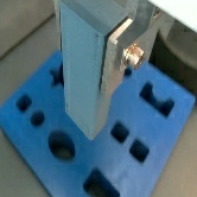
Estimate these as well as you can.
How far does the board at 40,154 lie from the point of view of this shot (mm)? 251
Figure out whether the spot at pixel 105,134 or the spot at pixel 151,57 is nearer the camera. spot at pixel 105,134
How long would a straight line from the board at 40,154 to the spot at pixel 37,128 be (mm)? 32
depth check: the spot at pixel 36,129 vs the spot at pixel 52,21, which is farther spot at pixel 52,21
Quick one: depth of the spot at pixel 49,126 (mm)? 271
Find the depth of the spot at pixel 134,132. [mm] 278
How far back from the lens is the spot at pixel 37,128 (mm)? 268
